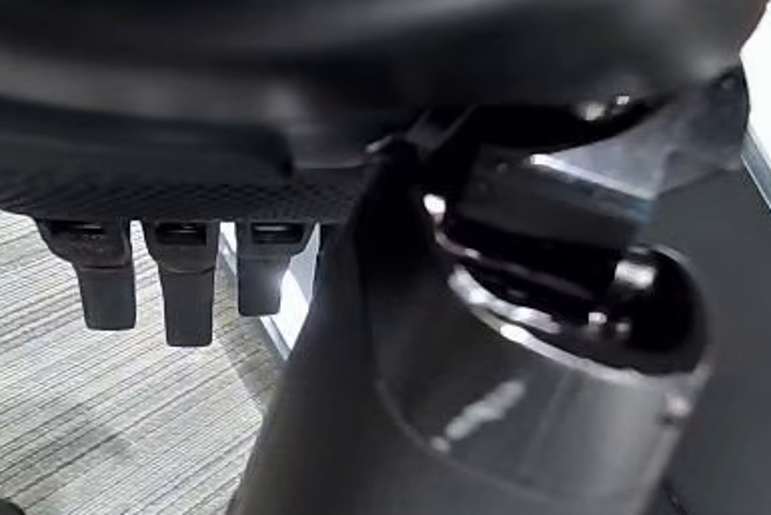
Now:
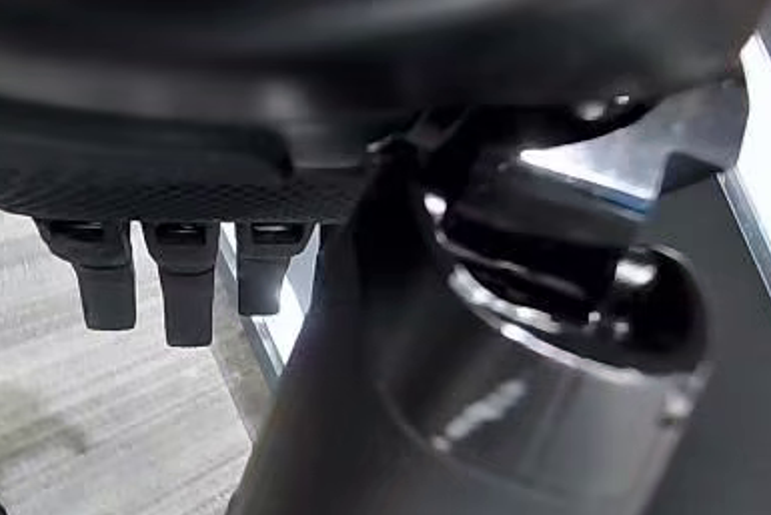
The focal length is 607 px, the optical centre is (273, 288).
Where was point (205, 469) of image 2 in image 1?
[222, 454]
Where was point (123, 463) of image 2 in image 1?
[138, 455]
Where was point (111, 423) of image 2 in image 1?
[122, 416]
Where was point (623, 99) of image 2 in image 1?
on the gripper
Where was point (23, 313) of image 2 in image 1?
[21, 316]
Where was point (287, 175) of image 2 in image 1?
on the gripper
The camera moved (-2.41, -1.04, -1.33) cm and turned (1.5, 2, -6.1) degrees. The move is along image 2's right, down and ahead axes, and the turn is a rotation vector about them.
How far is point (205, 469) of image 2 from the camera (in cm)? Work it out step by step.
Match in image 1: (222, 454)
Lens distortion: small
Corrected for the turn = (222, 454) rotated by (-1.5, -2, 6.1) degrees = (182, 464)
Shift in x = 182 − 205 = -23 px
Pixels from centre = 182 − 273 = -91 px
Depth = (focal length × move right − pixels from centre × move ahead) / shift = (607 × (-2.41) − (-91) × (-1.33)) / (-23) = (-1462.87 − 121.03) / (-23) = -1583.9 / (-23) = 68.9 cm
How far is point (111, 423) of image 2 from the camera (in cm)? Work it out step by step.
Match in image 1: (122, 416)
Lens distortion: small
Corrected for the turn = (122, 416) rotated by (-1.5, -2, 6.1) degrees = (85, 416)
Shift in x = 85 − 111 = -26 px
Pixels from centre = 85 − 273 = -188 px
Depth = (focal length × move right − pixels from centre × move ahead) / shift = (607 × (-2.41) − (-188) × (-1.33)) / (-26) = (-1462.87 − 250.04) / (-26) = -1712.91 / (-26) = 65.9 cm
